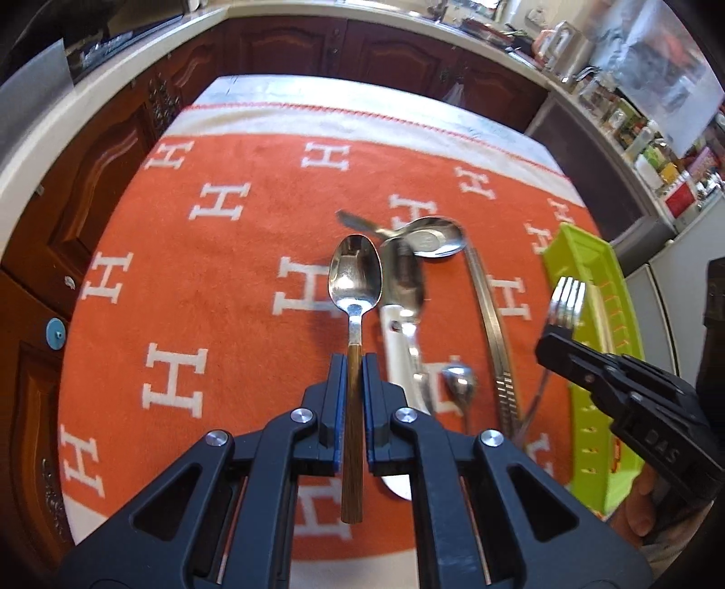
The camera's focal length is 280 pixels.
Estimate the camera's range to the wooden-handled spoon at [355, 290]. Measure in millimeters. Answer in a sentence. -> It's roughly 146 millimetres from the lens.
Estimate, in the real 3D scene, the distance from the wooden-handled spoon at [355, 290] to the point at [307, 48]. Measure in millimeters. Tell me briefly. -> Best guess: 839 millimetres.
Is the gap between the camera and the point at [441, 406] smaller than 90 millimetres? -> nope
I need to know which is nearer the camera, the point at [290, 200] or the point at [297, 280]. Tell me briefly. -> The point at [297, 280].
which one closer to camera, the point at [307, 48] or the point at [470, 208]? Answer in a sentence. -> The point at [470, 208] sits closer.
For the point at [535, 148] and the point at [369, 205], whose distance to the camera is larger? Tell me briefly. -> The point at [535, 148].
